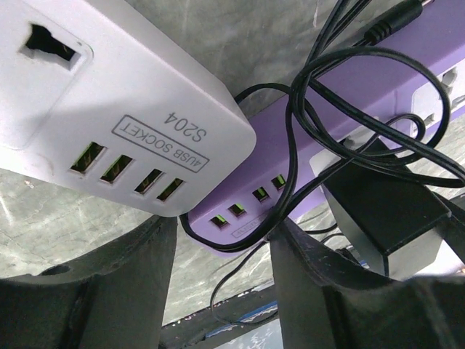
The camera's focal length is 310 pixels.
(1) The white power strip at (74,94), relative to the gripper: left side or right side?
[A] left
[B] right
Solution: A
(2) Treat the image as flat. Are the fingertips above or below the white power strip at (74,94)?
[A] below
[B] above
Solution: A
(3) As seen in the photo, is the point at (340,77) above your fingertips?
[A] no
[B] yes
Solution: B
